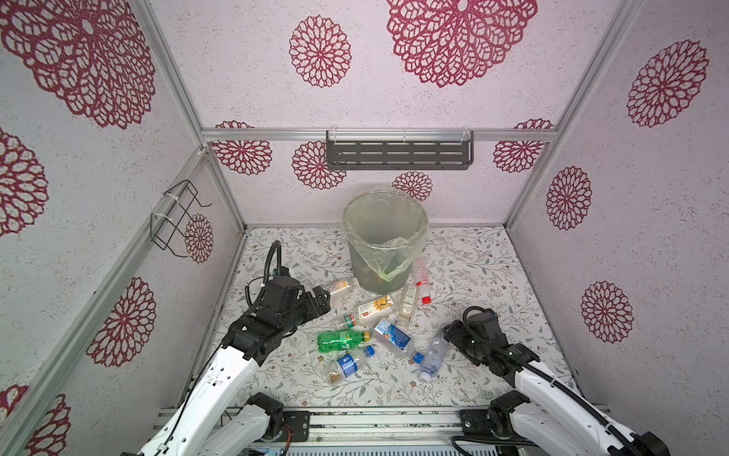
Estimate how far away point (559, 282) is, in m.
0.981
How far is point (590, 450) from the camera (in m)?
0.455
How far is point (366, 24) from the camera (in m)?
0.737
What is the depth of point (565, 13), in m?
0.725
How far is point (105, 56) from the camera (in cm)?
61.4
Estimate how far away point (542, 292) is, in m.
1.074
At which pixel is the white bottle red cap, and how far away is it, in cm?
(420, 270), 102.0 cm
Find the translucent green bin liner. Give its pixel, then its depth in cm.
(395, 223), 97.0 cm
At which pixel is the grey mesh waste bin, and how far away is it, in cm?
(385, 236), 80.9 cm
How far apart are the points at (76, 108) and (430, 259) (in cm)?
105.3
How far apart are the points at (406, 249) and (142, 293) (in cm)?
69.7
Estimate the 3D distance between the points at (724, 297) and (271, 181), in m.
1.241
